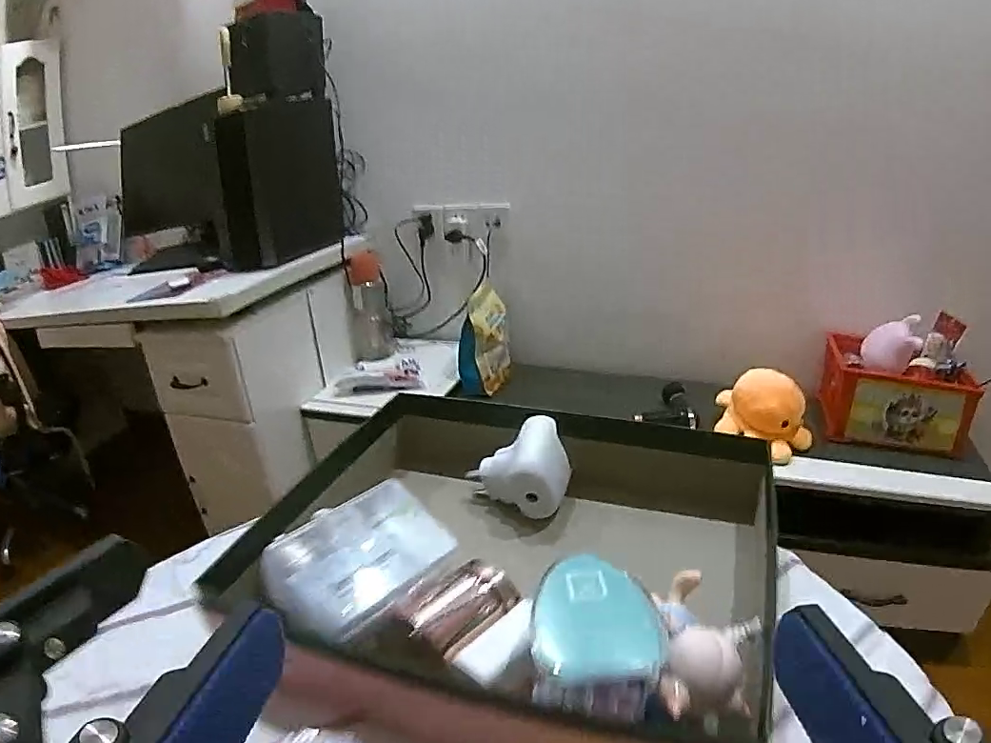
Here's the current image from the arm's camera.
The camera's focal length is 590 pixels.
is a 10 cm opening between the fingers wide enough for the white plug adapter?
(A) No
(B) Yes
(B)
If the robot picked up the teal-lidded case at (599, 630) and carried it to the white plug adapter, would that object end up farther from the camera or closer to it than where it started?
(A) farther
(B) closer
(A)
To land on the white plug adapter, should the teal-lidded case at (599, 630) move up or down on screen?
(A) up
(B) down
(A)
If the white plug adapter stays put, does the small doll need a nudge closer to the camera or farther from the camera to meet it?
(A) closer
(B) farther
(B)
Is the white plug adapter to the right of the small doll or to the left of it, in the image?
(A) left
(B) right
(A)
